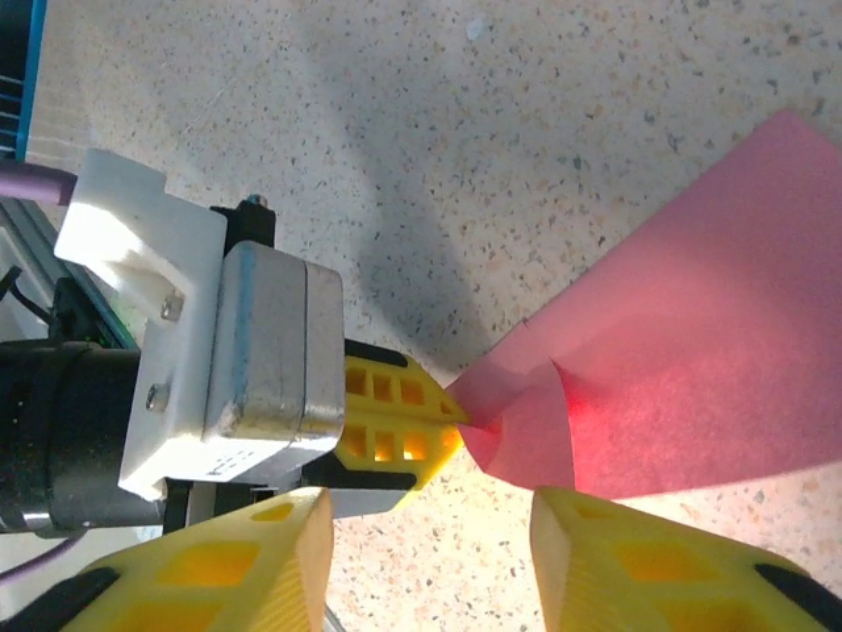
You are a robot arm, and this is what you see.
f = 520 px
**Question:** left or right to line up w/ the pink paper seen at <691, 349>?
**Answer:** Should be right.

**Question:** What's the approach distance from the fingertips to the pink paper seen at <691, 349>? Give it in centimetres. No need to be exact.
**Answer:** About 8 cm along the axis.

